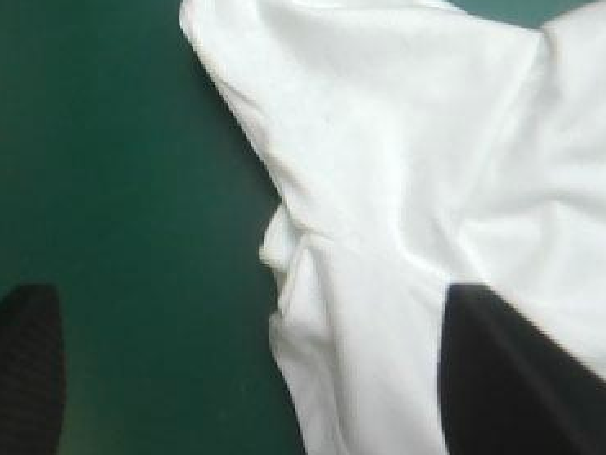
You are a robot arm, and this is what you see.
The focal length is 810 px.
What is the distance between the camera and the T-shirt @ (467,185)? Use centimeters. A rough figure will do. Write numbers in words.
thirty-four centimetres
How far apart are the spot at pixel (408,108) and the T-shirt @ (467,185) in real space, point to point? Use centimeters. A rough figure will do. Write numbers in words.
four centimetres
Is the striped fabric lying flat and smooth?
No, the fabric is plain white and it is wrinkled and bunched up.
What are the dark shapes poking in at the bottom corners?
The gripper's fingers
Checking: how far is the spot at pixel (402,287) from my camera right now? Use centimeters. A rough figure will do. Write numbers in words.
thirty-four centimetres
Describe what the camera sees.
A crumpled piece of white cloth lies on a plain dark green surface, covering much of the right side of the view. Two dark gripper fingers show at the lower left and lower right, with the right one in front of the cloth.
